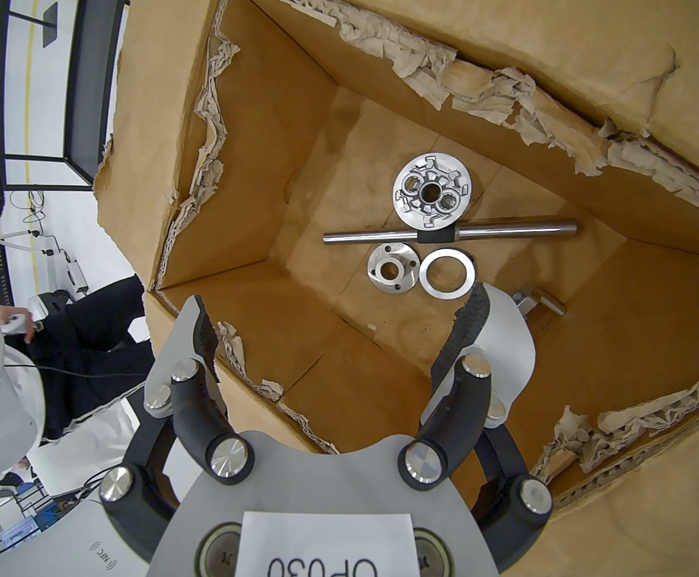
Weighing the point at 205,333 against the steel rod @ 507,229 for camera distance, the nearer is the point at 205,333.
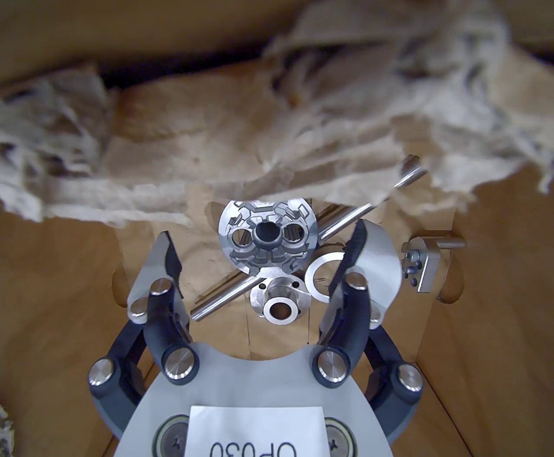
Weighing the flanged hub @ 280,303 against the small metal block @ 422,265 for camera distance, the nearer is the small metal block.
